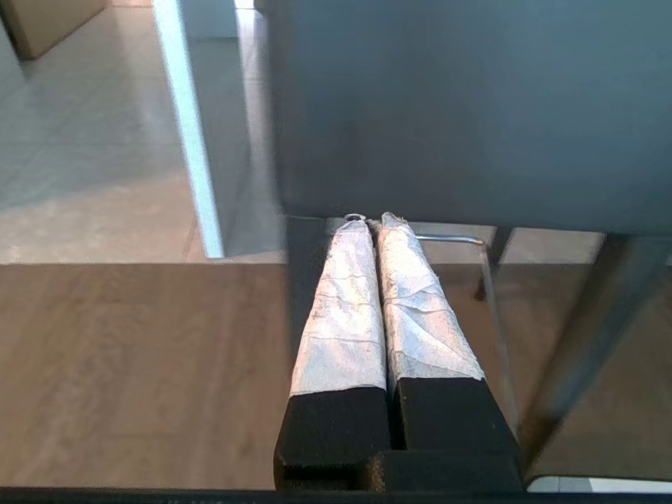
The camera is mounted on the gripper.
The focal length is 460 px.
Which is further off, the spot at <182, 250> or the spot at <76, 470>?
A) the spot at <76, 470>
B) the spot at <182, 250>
B
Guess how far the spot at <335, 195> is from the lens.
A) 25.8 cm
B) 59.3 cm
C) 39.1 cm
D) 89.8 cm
C
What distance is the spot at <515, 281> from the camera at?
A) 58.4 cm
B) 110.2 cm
B
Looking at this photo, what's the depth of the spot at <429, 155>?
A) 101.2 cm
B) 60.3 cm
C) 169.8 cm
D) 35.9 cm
D
